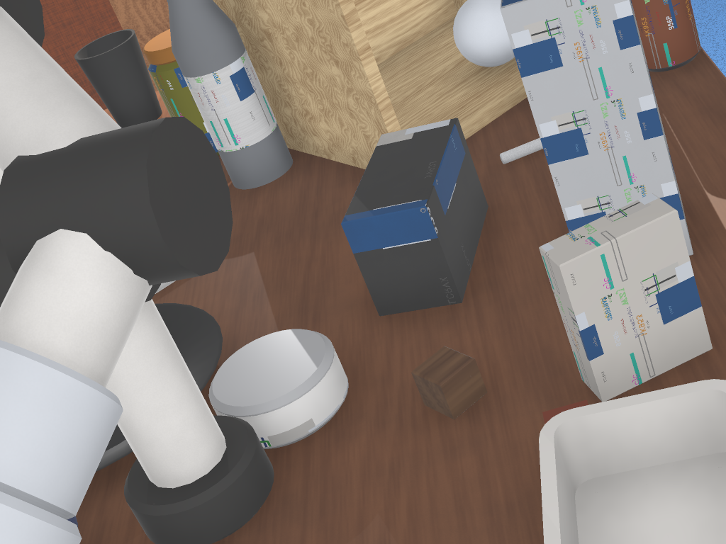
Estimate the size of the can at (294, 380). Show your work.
True span ≈ 7.8 cm
Endpoints: (226, 415), (338, 359)
Span in pixels = sqrt((338 - 226)^2 + (415 - 359)^2) = 125 px
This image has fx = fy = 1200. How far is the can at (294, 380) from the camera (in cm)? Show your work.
Depth = focal length * true span / span in pixels = 1200 * 7.8 / 125 = 74.9 cm
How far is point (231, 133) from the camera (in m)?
1.066
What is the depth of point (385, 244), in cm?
79.6
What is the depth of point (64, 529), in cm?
43.3
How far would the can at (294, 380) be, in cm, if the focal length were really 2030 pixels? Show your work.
Depth = focal length * true span / span in pixels = 2030 * 7.8 / 125 = 126.7 cm
